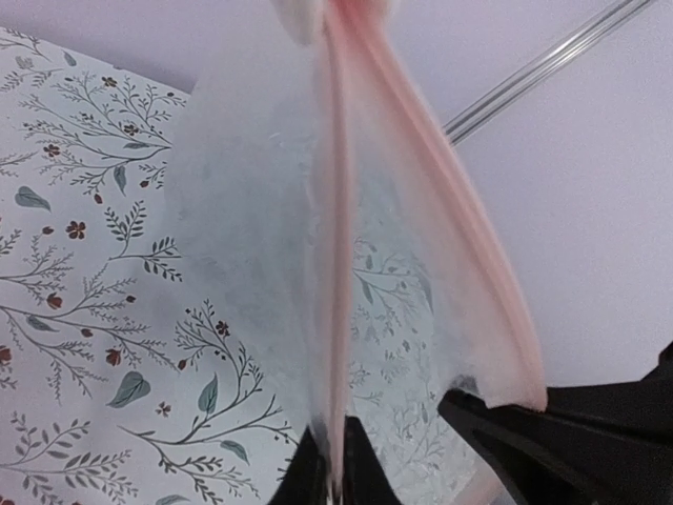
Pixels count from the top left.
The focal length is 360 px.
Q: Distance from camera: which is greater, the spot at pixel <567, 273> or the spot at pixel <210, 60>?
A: the spot at pixel <567, 273>
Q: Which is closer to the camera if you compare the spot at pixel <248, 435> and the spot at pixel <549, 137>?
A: the spot at pixel <248, 435>
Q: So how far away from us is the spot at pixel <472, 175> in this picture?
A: 602 mm
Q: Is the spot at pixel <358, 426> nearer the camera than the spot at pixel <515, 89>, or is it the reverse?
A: the spot at pixel <358, 426>
